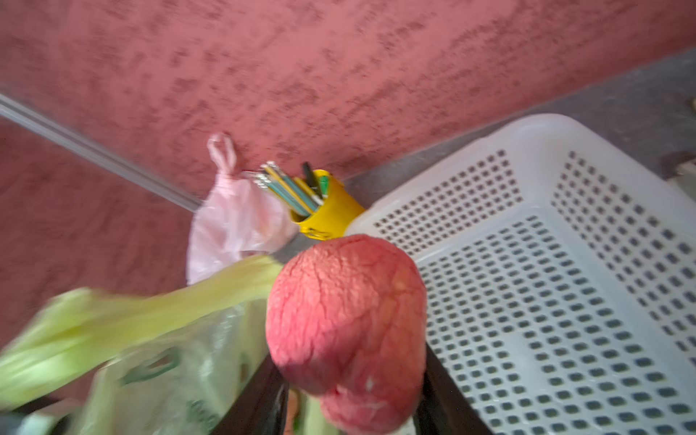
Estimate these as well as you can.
Which one is more distant from the lens: the point at 250,136 or the point at 162,171?

point at 162,171

How far does the single peach @ 347,313 lie from the point of view of this shot, in millimeters?

64

How far away does the point at 486,276 sit from the point where this was shot, in millimeters?

292

Find the distance between the point at 150,193 and the camera. I need it in millimeters.

702

Camera distance of the point at 567,215, in millimeters?

252

Compared to the point at 512,239, how much farther from the lens is the point at 147,152, in millimeters?

317

Estimate the real-world distance between the single peach @ 347,313 and the point at 162,171. I need it in millimeters.

800

Measure how far the point at 150,193 and the point at 147,152 are from each other. I need it in millimeters.

146

